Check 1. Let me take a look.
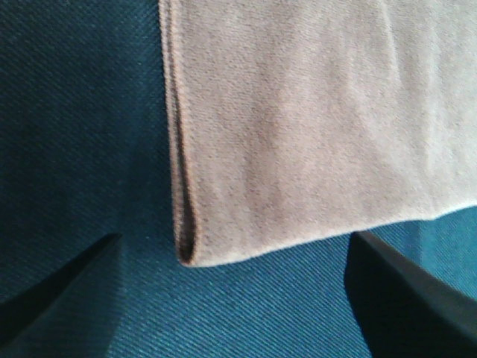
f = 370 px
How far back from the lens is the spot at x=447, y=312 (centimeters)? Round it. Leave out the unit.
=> 7
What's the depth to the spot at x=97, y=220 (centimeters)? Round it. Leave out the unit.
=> 14
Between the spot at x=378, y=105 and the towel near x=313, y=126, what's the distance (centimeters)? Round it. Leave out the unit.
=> 5
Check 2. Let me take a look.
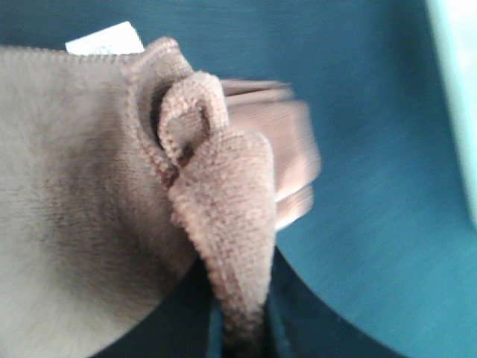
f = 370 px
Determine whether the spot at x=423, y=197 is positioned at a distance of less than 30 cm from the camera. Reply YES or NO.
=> NO
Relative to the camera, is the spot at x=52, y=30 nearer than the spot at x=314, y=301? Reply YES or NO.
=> NO
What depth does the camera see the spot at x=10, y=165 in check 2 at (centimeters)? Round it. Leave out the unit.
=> 12
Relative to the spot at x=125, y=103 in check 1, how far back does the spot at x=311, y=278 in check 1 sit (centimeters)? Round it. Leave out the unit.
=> 6
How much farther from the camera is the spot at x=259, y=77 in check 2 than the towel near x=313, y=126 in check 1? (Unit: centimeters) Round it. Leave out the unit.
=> 6
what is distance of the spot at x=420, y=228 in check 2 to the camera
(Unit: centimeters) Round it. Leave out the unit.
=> 35
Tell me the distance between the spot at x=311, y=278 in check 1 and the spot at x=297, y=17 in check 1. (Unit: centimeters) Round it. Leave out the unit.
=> 14
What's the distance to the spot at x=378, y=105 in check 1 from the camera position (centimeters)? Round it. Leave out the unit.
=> 21
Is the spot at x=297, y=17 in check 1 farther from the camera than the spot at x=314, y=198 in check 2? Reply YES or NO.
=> NO
